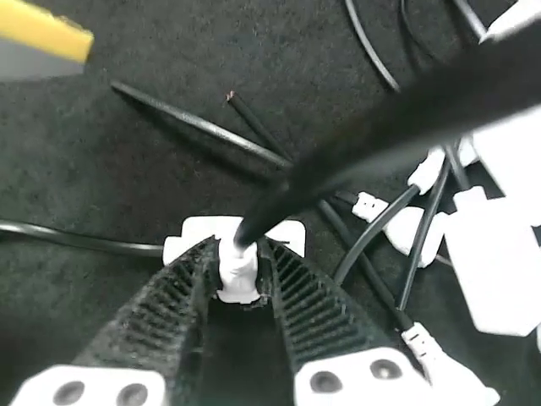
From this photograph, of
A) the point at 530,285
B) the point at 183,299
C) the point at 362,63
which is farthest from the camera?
the point at 362,63

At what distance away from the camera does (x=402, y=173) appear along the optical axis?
0.596 ft

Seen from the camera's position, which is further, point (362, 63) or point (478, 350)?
point (362, 63)

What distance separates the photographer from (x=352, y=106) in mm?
189

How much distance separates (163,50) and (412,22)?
0.427 ft

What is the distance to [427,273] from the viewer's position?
17.1 cm

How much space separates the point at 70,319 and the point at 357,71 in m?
0.175

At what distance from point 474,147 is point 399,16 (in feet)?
0.289

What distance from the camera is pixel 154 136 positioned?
182 mm

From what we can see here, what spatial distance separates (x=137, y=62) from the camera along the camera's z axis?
192mm

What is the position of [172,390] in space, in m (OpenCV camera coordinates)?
(-0.018, 0.038, 0.075)

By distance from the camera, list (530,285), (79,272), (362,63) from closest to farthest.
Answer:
(530,285)
(79,272)
(362,63)

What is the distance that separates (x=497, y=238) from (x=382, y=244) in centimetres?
4.4

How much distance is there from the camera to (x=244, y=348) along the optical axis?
161 millimetres

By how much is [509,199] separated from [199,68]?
15.0cm

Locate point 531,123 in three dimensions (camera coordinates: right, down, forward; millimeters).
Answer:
(110, -31, 159)

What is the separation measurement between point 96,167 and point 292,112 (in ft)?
0.315

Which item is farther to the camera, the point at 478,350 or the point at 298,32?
the point at 298,32

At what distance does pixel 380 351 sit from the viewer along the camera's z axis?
0.080 m

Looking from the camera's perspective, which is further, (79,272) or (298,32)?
(298,32)

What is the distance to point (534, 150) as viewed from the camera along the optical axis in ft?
0.511

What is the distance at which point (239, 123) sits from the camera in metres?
0.185

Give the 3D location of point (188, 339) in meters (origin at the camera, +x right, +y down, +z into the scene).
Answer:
(-0.018, 0.033, 0.090)
